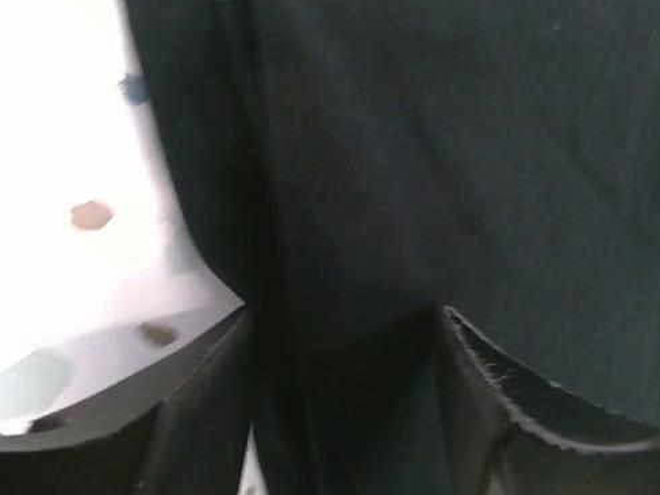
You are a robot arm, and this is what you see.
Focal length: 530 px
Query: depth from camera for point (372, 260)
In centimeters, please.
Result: That's 14.8 cm.
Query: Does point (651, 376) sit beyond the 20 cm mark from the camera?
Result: yes
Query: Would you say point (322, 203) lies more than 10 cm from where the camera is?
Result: yes
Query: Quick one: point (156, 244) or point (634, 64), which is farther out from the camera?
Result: My answer is point (634, 64).
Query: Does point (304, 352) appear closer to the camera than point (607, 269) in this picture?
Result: yes
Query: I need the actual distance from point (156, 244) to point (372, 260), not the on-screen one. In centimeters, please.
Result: Close to 5.7 cm.
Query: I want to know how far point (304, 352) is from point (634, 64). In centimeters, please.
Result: The distance is about 16.0 cm.
